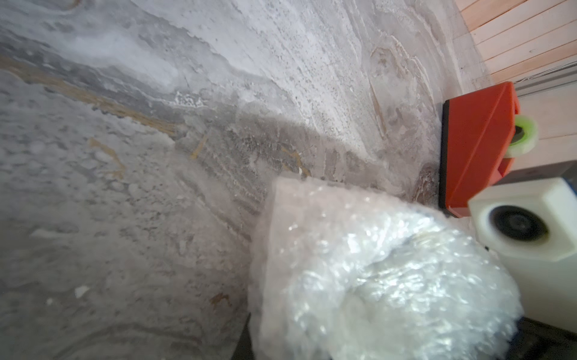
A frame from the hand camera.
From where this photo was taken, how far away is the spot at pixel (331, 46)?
approximately 155 mm
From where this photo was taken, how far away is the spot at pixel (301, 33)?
approximately 137 mm
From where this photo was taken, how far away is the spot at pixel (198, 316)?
approximately 92 mm
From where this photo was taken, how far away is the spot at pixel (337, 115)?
approximately 154 mm
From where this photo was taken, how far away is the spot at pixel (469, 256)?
approximately 98 mm
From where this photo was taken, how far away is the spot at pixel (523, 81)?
approximately 520 mm
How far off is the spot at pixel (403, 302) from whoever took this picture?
approximately 89 mm
